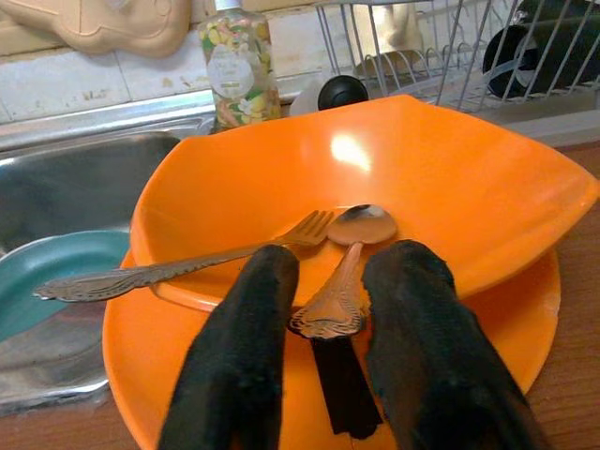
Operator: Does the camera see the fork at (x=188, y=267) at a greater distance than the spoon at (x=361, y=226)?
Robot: no
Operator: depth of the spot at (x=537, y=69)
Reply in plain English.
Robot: It's about 0.337 meters away.
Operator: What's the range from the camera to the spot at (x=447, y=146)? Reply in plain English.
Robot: Its depth is about 0.216 meters.
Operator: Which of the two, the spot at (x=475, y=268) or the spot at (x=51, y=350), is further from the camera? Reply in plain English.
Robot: The farther one is the spot at (x=51, y=350).
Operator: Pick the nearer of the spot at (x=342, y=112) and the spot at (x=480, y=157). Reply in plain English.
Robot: It's the spot at (x=480, y=157).
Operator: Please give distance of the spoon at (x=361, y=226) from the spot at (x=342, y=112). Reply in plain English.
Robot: Best guess: 0.089 meters.
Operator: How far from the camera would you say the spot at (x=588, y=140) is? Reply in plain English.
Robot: I'd estimate 0.309 meters.
